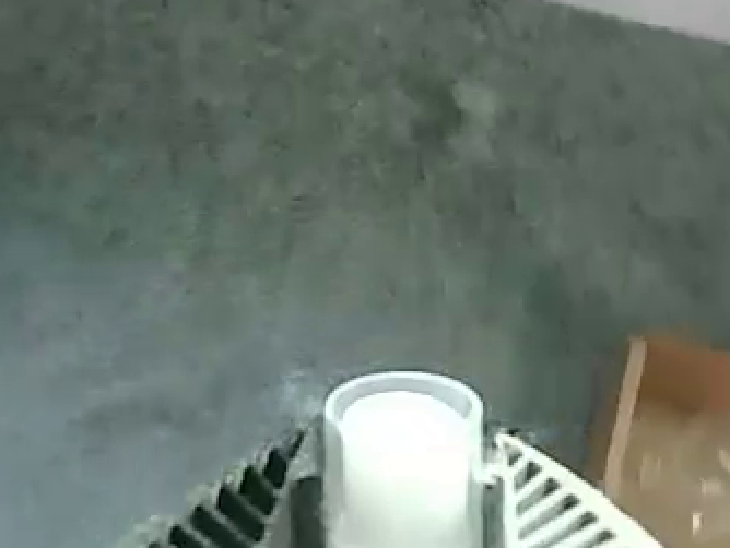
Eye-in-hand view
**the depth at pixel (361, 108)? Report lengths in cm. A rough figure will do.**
39 cm.

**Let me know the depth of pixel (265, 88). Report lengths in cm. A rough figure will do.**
39 cm.

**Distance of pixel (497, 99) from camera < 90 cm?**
Yes.

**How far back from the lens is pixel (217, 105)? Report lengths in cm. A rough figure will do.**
39 cm.

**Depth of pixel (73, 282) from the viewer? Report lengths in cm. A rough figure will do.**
36 cm.

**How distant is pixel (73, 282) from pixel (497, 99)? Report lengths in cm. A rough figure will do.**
18 cm.

